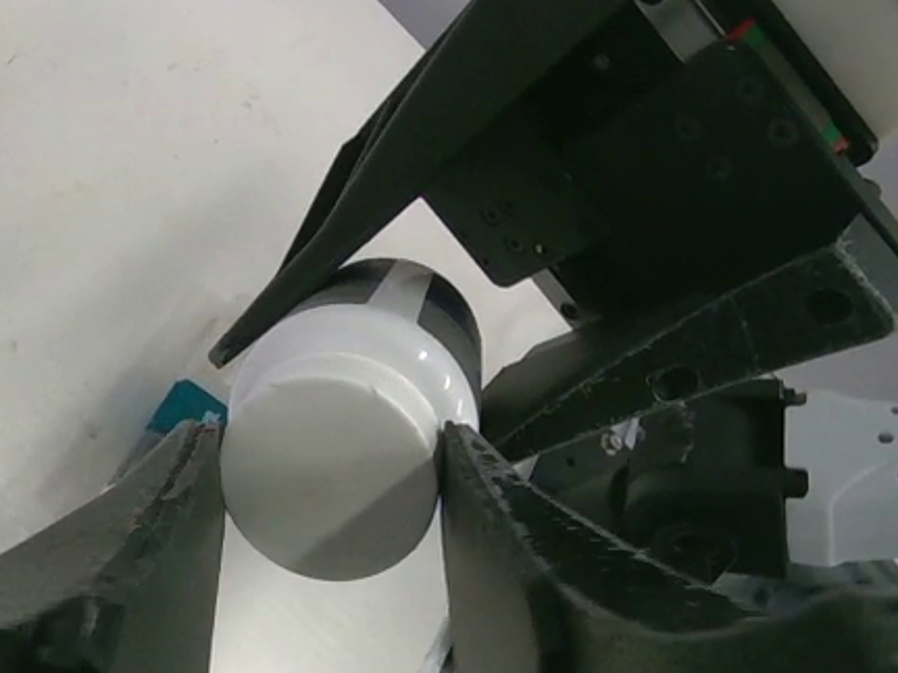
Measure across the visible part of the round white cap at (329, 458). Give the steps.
True size ≈ 4.9 cm
Edges: (283, 566), (392, 316)
Size in the image = √((392 - 283)² + (566 - 316)²) = 273 px
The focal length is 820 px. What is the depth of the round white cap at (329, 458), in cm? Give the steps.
Distance from the camera = focal length × true size / size in the image = 820 × 4.9 / 273 = 14.7 cm
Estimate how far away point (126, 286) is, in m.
0.382
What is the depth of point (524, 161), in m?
0.197
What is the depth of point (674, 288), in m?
0.187
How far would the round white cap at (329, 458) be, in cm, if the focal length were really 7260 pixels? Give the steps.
Distance from the camera = focal length × true size / size in the image = 7260 × 4.9 / 273 = 130.3 cm
